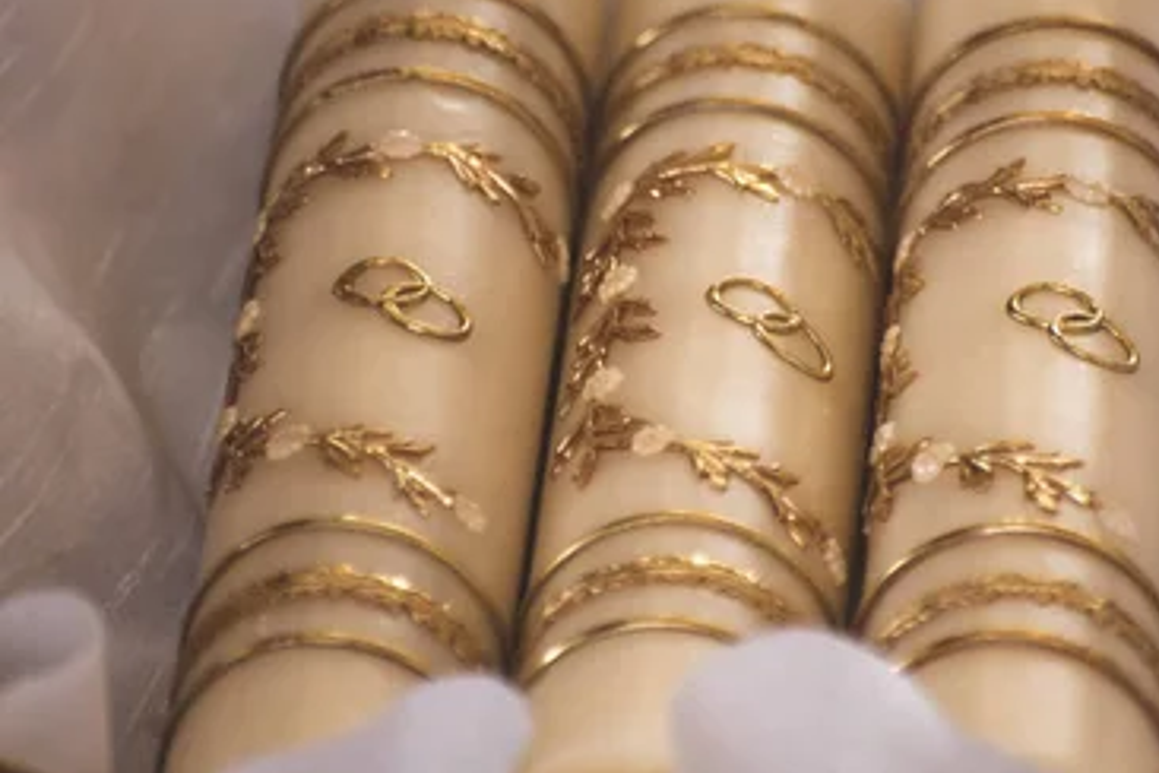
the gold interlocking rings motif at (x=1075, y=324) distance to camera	88 centimeters.
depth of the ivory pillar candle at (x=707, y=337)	89 centimeters.
